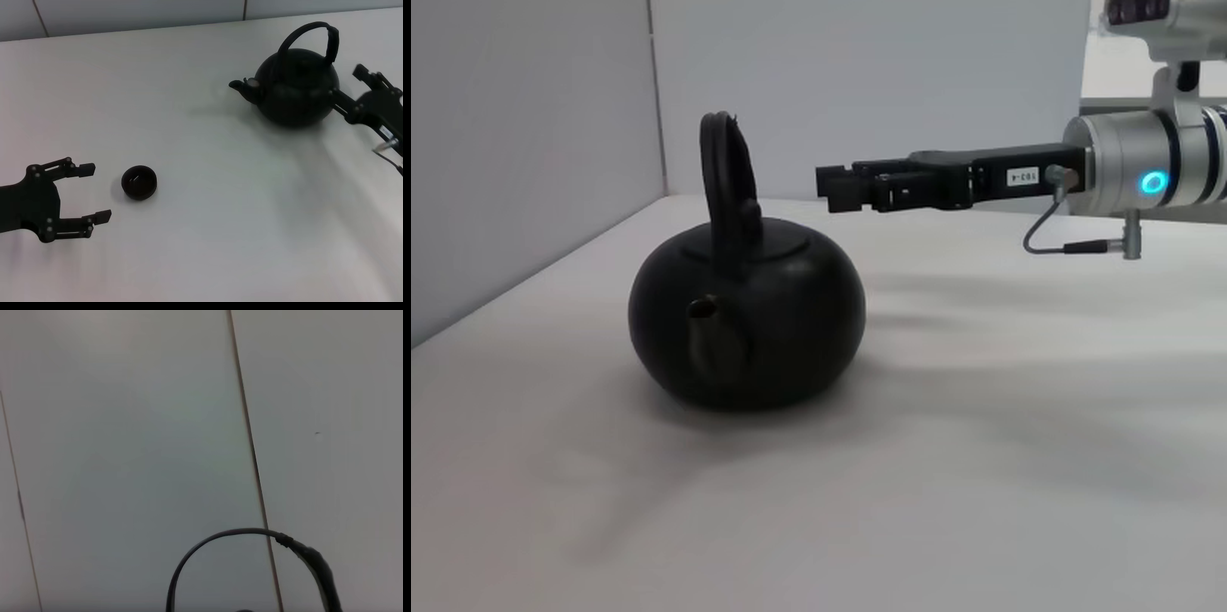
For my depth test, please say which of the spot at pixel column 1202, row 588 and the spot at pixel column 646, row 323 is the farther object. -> The spot at pixel column 646, row 323.
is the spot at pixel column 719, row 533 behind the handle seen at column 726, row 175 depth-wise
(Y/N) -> N.
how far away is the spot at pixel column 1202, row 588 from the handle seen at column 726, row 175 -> 28.6cm.
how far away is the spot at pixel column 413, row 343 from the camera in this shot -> 58.5cm.
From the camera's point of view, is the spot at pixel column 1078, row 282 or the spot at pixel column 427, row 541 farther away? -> The spot at pixel column 1078, row 282.
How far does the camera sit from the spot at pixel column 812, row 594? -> 35.9cm.
